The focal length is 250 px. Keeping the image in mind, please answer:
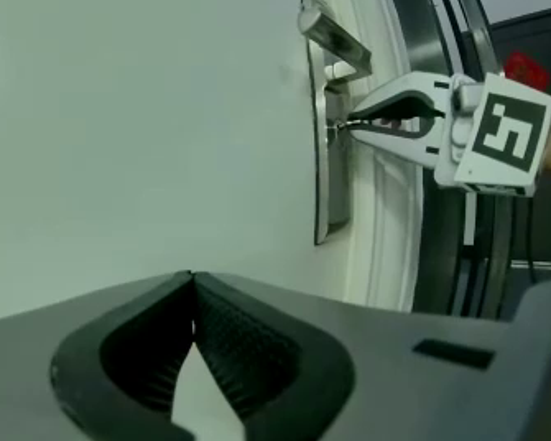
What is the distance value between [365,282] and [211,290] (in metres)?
0.32

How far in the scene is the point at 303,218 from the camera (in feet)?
0.93

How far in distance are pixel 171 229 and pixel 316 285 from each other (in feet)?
0.67

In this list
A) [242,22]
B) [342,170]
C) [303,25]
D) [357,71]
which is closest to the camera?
[303,25]

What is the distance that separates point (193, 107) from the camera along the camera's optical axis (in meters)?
0.17

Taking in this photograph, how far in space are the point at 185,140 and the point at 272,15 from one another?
189mm

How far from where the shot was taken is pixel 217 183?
7.80 inches

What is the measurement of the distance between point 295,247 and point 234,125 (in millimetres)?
146

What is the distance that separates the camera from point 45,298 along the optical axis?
0.386 ft

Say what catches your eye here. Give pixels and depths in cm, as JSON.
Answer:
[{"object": "lock plate", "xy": [329, 178], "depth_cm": 30.5}]

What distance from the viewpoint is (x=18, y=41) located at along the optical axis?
6.9 centimetres

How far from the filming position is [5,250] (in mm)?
95

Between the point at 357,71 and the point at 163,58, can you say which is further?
the point at 357,71

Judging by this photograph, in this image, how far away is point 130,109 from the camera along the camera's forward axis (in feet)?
0.44

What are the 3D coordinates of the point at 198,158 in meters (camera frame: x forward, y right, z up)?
(0.181, -0.058, 0.046)

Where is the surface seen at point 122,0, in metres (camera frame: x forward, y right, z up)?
(0.109, -0.104, 0.159)

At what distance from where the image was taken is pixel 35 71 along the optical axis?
0.274ft

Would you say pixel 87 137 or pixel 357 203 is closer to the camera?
pixel 87 137
